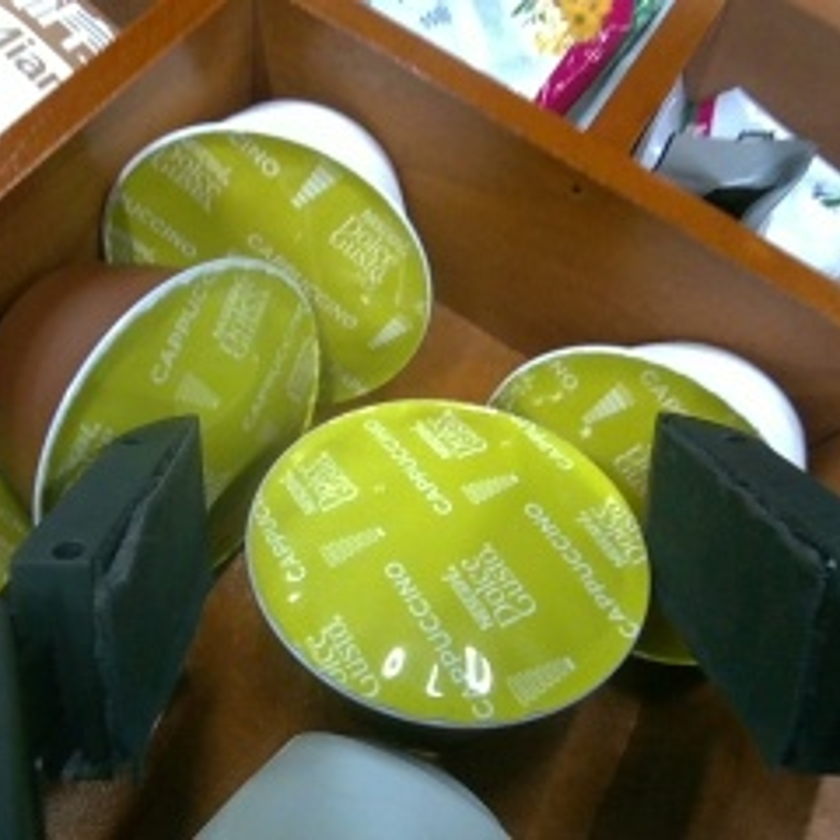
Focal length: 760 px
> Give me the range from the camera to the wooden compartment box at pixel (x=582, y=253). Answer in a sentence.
From the viewpoint of this photo, the wooden compartment box at pixel (x=582, y=253) is 4.9 inches away.
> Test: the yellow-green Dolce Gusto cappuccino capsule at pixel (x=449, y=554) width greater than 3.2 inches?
nope
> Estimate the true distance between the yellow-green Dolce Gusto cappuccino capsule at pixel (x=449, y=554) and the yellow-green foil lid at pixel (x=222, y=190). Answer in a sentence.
As the crow flies, the yellow-green Dolce Gusto cappuccino capsule at pixel (x=449, y=554) to the yellow-green foil lid at pixel (x=222, y=190) is 2.4 inches.
